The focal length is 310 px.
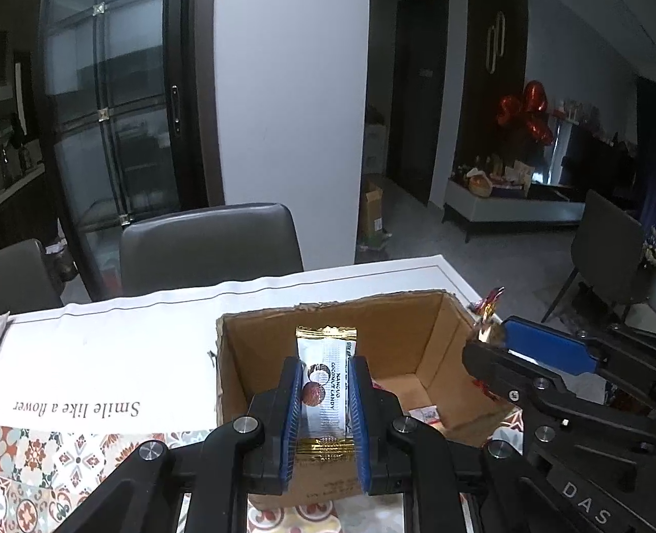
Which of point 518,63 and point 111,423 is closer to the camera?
point 111,423

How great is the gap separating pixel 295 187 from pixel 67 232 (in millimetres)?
1145

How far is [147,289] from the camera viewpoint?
55.1 centimetres

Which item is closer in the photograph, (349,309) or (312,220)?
(349,309)

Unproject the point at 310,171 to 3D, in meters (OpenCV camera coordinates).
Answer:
(-0.071, -0.399, 1.274)

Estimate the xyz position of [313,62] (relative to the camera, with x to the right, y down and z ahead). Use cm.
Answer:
(-5.1, -78.3, 102.0)

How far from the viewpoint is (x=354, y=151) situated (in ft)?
4.186

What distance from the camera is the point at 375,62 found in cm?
290.7

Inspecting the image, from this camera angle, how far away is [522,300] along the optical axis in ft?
5.514

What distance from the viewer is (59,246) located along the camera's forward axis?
1602 millimetres

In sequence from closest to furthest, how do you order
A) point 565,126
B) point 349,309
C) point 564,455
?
point 564,455
point 349,309
point 565,126

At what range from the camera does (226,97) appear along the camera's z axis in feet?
3.317

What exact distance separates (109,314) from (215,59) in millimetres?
955

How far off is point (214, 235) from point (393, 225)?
2.017m

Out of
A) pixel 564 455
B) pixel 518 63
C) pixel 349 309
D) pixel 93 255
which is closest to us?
pixel 564 455

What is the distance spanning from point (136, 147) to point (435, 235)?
2069 mm

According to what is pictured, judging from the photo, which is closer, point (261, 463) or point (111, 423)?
point (261, 463)

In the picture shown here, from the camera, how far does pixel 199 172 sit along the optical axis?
47.67 inches

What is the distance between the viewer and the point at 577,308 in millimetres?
1574

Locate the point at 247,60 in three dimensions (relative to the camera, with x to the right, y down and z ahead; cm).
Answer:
(-29.3, -76.7, 95.1)

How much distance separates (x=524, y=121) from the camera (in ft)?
6.389

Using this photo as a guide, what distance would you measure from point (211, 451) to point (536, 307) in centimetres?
206.0

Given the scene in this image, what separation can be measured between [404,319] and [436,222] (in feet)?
7.801
